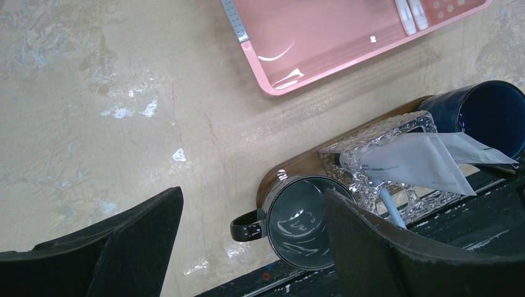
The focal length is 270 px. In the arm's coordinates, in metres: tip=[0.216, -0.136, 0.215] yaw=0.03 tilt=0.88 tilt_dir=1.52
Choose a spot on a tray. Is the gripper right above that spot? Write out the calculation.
Tray: at (305, 37)
Spot straight below the gripper: (244, 174)
Offset right in the image ≈ 0.081 m
Offset up in the image ≈ 0.188 m
Image right, in the arm's axes = (cos(yaw), sin(yaw)) = (cos(0.03), sin(0.03)) = (1.000, 0.030)
Image up, in the arm's axes = (-sin(yaw), cos(yaw)) = (-0.030, 1.000)
Move = offset right * image right + offset up * image up = 0.081 * (1.000, 0.030) + 0.188 * (-0.030, 1.000) = (0.075, 0.190) m
New position = tip + move = (0.216, -0.136) + (0.075, 0.190) = (0.291, 0.054) m
Length of the move = sqrt(0.075^2 + 0.190^2) = 0.204 m
Lined up (within 0.02 m)? 0.204 >= 0.02, so no
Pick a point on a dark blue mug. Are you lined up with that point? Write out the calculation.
Dark blue mug: at (480, 109)
Spot straight below the gripper: (244, 174)
Offset right in the image ≈ 0.279 m
Offset up in the image ≈ 0.081 m
Image right, in the arm's axes = (cos(yaw), sin(yaw)) = (cos(0.03), sin(0.03)) = (1.000, 0.030)
Image up, in the arm's axes = (-sin(yaw), cos(yaw)) = (-0.030, 1.000)
Move = offset right * image right + offset up * image up = 0.279 * (1.000, 0.030) + 0.081 * (-0.030, 1.000) = (0.277, 0.089) m
New position = tip + move = (0.216, -0.136) + (0.277, 0.089) = (0.493, -0.047) m
Length of the move = sqrt(0.277^2 + 0.089^2) = 0.291 m
Lined up (within 0.02 m)? 0.291 >= 0.02, so no
